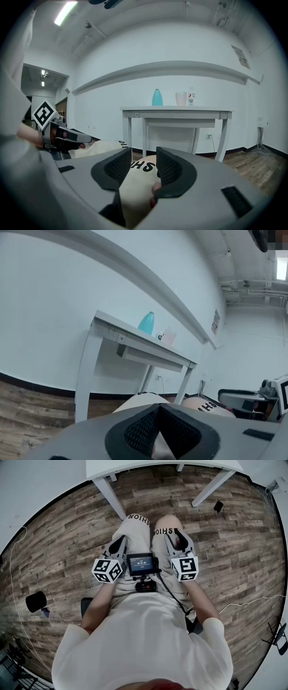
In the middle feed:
- Which is closer to where the photo was taken from, the white desk at [114, 333] or the cup at [169, 336]?
- Pretty sure it's the white desk.
- Need the camera-distance difference: point [227, 371] minus the container at [146, 322].
- 134 cm farther.
- Estimate depth: point [103, 318].
- 30 cm, roughly.
- Need to know how much deeper point [214, 322] is than point [147, 309].
- It's 75 cm farther away.
- Give the depth of point [86, 402] relative to the camera.
- 31 cm or so.
- Find the distance between point [190, 358] and the camera.
- It's 64 cm away.
- How far does point [143, 320] lie from the point of view of this shot?
- 49 cm.
